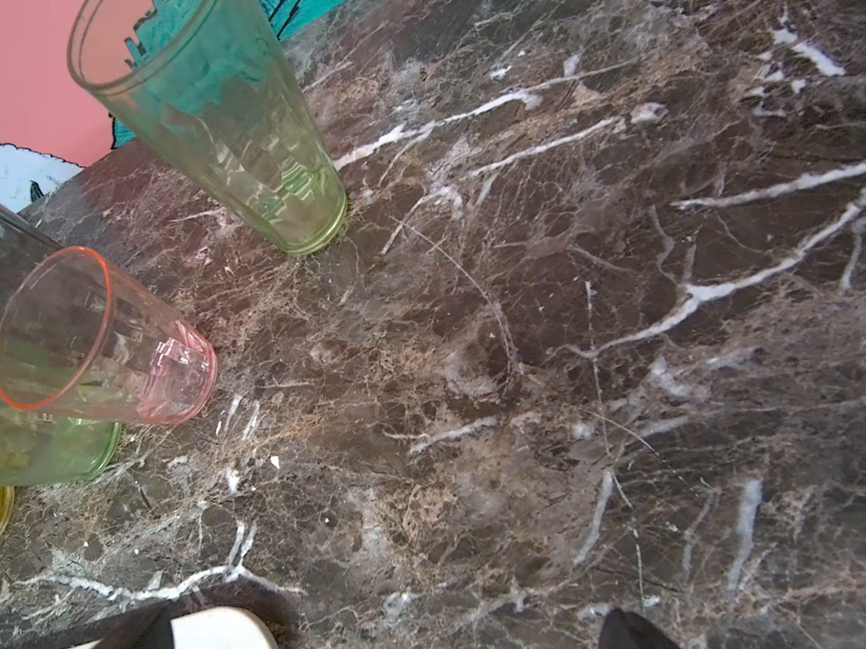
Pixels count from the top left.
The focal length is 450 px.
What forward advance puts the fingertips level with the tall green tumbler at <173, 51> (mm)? 146 mm
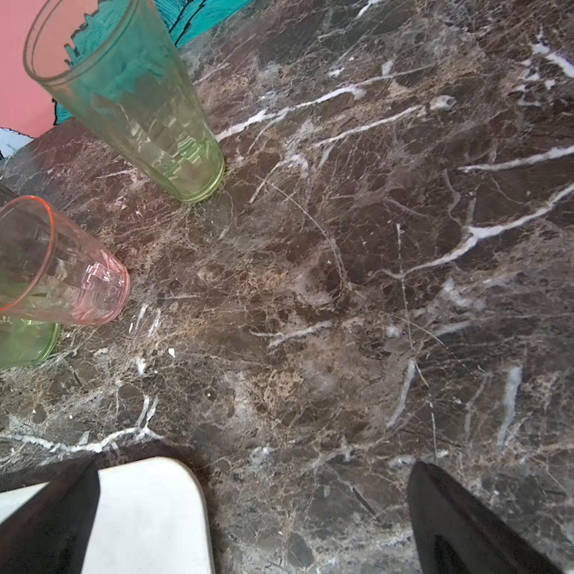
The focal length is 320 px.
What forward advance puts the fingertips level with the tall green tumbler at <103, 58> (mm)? 148 mm
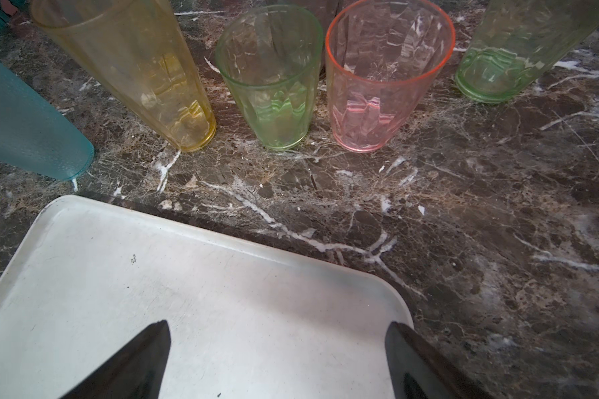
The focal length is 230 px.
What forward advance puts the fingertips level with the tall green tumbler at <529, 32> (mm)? 143 mm
